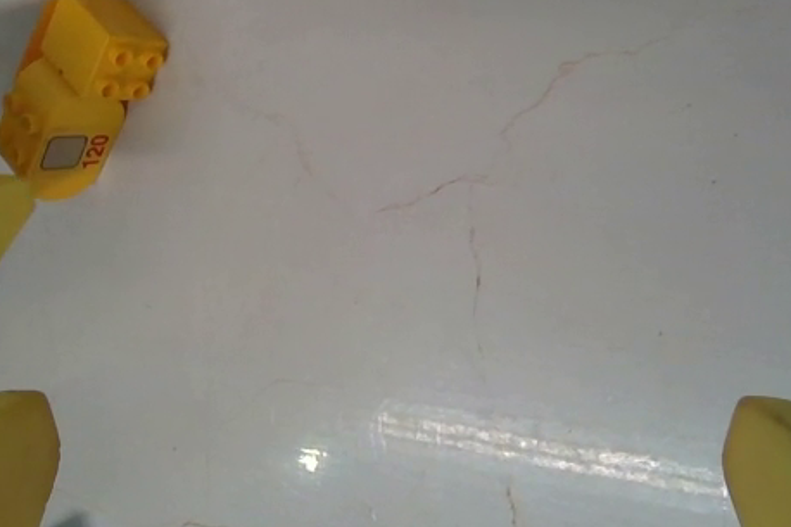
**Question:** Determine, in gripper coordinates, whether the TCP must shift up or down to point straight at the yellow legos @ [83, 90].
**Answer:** The gripper should go down.

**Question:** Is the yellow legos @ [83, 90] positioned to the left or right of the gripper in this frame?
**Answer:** I'd say left.

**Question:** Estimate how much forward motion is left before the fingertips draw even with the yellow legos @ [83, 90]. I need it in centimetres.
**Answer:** Estimated 20.4 cm.

